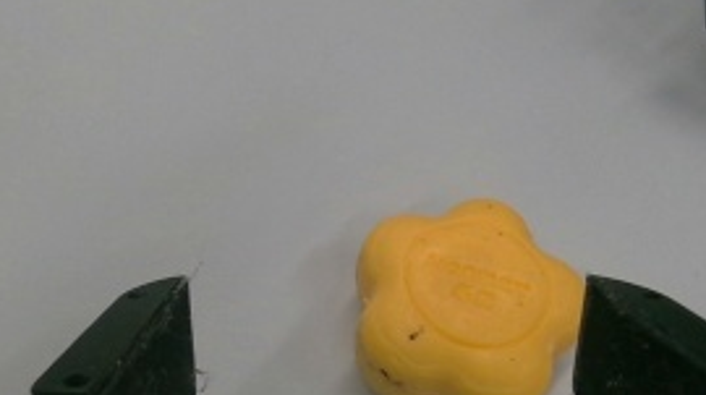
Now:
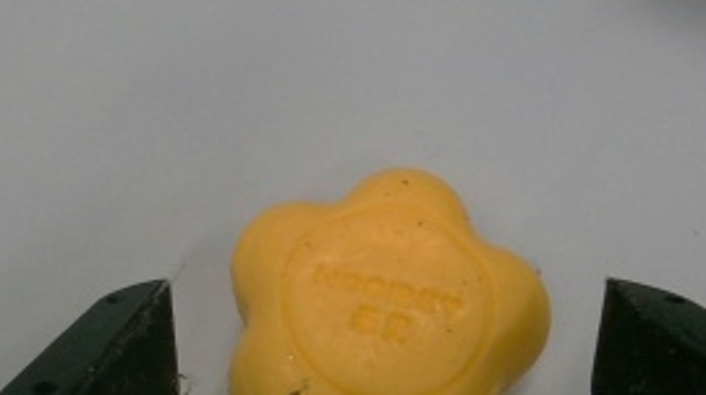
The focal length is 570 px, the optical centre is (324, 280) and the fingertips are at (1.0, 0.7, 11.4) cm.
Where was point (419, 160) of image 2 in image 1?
[494, 196]
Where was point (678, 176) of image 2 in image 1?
[684, 230]
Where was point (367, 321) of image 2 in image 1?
[463, 293]
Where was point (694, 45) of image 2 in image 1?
[699, 137]
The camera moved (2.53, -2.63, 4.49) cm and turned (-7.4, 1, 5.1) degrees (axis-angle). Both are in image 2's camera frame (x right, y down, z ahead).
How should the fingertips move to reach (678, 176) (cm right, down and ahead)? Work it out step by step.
Match in image 1: (684, 230)
Lens distortion: small
Corrected for the turn = (684, 230) rotated by (7.4, -1, -5.1) degrees = (669, 123)
Disparity in y = 123 − 176 = -53 px
Pixels from centre = 123 − 280 = -157 px
Depth = (focal length × move down − pixels from centre × move ahead) / disparity = (570 × (-2.63) − (-157) × 4.49) / (-53) = (-1499.1 − (-704.93)) / (-53) = -794.17 / (-53) = 15.0 cm
Right of the camera = (x − centre x) × depth / focal length = (678 − 324) × 15.0 / 570 = 9.3 cm
Down from the camera = (y − centre y) × depth / focal length = (176 − 280) × 15.0 / 570 = -2.7 cm
From the fingertips = (right, down, depth) − fingertips = (9.3, -2.7, 15.0) − (1.0, 0.7, 11.4) = (8.3, -3.4, 3.6) cm
Between the fingers? no
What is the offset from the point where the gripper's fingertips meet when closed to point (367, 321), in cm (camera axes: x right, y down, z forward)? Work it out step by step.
Match in image 1: (463, 293)
Lens distortion: small
Corrected for the turn = (463, 293) rotated by (7.4, -1, -5.1) degrees = (451, 207)
Disparity in y = 207 − 321 = -114 px
Pixels from centre = 207 − 280 = -73 px
Depth = (focal length × move down − pixels from centre × move ahead) / disparity = (570 × (-2.63) − (-73) × 4.49) / (-114) = (-1499.1 − (-327.77)) / (-114) = -1171.33 / (-114) = 10.3 cm
Right of the camera = (x − centre x) × depth / focal length = (367 − 324) × 10.3 / 570 = 0.8 cm
Down from the camera = (y − centre y) × depth / focal length = (321 − 280) × 10.3 / 570 = 0.7 cm
From the fingertips = (right, down, depth) − fingertips = (0.8, 0.7, 10.3) − (1.0, 0.7, 11.4) = (-0.2, 0.0, -1.1) cm
Between the fingers? yes
